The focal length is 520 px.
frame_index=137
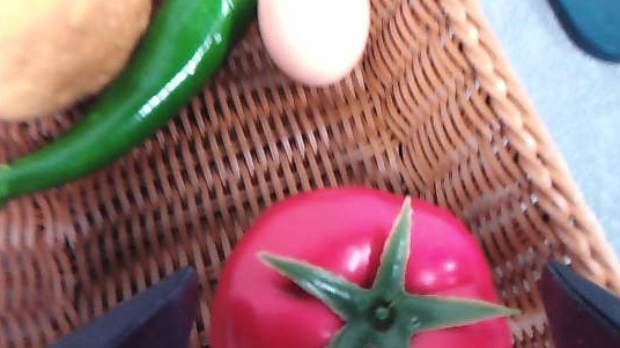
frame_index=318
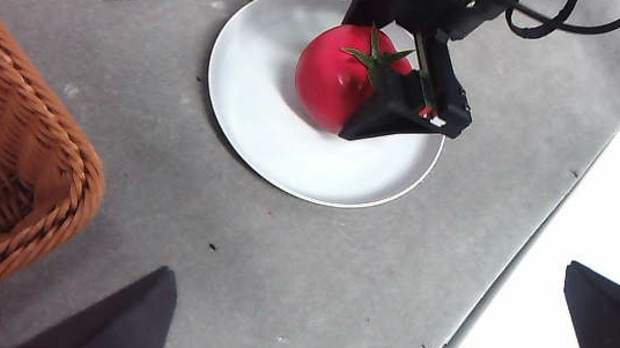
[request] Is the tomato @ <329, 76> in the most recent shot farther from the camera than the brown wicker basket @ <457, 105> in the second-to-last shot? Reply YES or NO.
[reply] YES.
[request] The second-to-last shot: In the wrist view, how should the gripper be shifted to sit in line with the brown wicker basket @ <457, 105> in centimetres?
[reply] 2.9cm to the right, 2.1cm up.
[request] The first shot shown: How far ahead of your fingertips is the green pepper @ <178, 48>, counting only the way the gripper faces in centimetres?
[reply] Approx. 9.8cm.
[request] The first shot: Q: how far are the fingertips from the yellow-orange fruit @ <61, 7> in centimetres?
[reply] Approx. 13.0cm.
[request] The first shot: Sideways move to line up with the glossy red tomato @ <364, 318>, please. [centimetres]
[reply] 0.3cm to the left.
